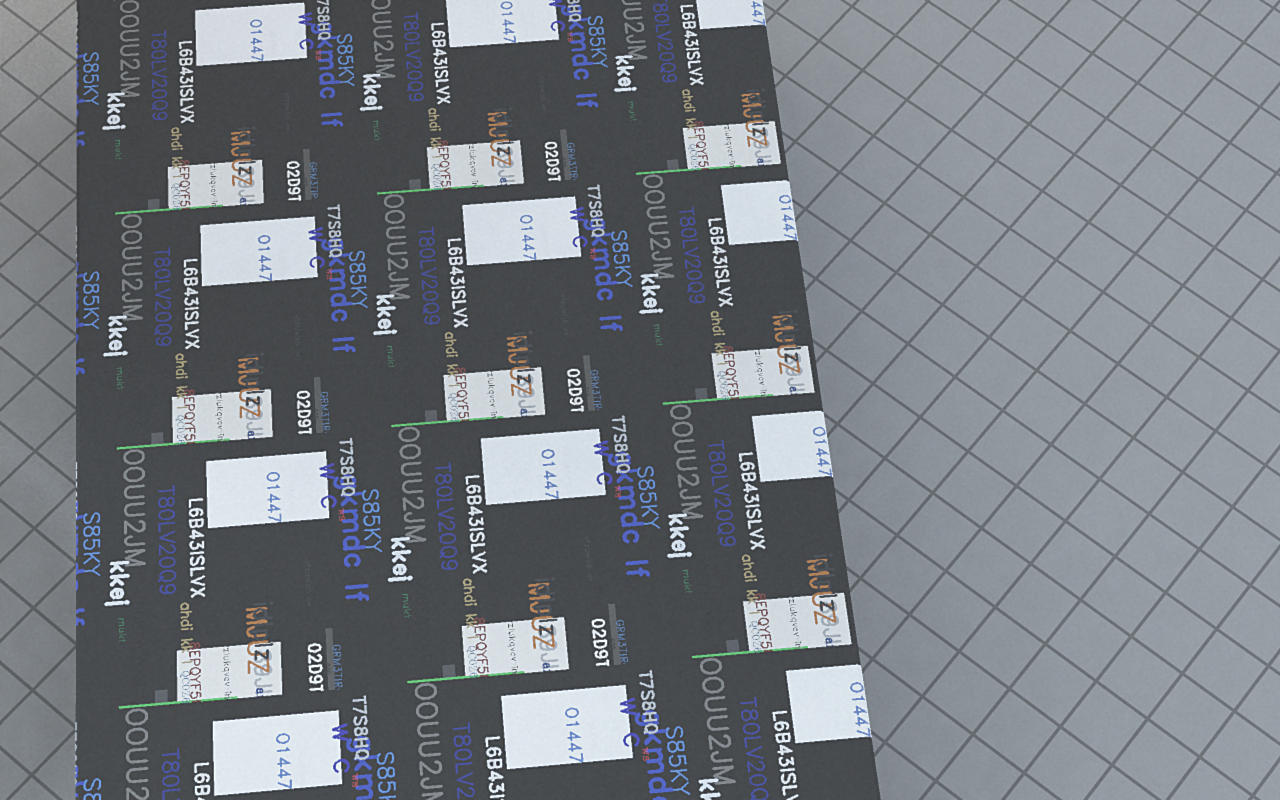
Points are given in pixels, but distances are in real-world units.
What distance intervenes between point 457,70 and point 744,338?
0.301ft

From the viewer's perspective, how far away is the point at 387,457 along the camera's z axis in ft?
1.688

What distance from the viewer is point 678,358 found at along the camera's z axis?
52.6 cm

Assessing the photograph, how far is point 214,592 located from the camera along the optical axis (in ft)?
1.642

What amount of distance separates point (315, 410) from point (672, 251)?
0.275 feet

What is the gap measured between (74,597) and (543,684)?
0.433 feet

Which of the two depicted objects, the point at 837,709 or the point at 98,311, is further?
the point at 98,311

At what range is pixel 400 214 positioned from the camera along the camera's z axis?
54.1 centimetres

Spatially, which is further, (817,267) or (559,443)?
(817,267)

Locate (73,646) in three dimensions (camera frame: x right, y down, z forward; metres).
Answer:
(-0.127, 0.055, 0.561)

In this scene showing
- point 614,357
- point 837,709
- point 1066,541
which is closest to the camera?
point 837,709

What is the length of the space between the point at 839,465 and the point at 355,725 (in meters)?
0.148

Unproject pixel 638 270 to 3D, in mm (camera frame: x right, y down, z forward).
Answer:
(0, -28, 536)

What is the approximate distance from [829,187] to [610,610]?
0.527ft

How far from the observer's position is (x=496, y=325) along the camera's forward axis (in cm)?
52.9

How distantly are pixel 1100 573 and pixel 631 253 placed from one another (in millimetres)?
134

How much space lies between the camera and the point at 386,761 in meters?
0.485

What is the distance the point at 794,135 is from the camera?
0.626 metres

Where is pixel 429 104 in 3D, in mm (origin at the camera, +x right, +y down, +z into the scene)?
(-47, -65, 554)

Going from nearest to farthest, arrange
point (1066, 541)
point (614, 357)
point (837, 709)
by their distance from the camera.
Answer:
point (837, 709), point (614, 357), point (1066, 541)

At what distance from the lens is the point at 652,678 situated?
1.620 ft

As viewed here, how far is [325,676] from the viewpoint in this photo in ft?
1.617
